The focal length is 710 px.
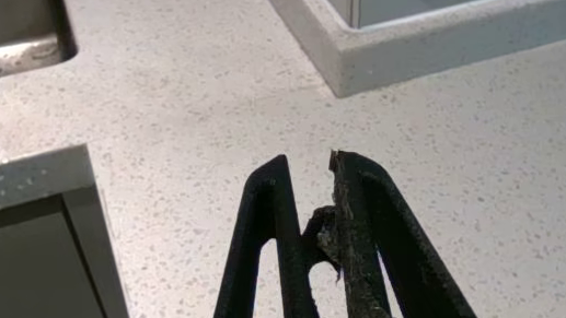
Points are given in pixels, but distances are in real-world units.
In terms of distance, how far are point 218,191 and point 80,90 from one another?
15.2cm

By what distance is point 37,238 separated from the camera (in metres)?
0.535

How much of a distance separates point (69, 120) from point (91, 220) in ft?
0.291

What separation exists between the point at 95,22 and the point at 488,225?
1.167 feet

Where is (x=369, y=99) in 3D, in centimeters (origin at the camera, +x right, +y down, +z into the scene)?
(6.0, -4.1, 49.7)

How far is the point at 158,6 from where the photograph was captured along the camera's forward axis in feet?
1.962

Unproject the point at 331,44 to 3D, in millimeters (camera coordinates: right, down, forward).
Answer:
(33, -78, 488)

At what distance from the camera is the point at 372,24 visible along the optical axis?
0.485 meters

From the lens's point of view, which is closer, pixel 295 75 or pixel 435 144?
pixel 435 144

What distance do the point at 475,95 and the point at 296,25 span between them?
0.146m

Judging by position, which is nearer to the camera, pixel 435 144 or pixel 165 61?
pixel 435 144

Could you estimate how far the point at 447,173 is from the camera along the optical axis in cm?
44.2

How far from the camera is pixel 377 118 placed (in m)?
0.481

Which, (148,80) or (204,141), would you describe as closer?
(204,141)

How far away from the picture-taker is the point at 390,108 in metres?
0.488

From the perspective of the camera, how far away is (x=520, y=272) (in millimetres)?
385

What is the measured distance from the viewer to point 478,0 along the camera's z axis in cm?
50.5

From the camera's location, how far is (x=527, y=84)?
504 millimetres

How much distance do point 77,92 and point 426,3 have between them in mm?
256

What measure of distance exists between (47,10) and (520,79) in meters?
0.628

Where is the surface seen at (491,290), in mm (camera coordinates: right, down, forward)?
(111, 71, 377)
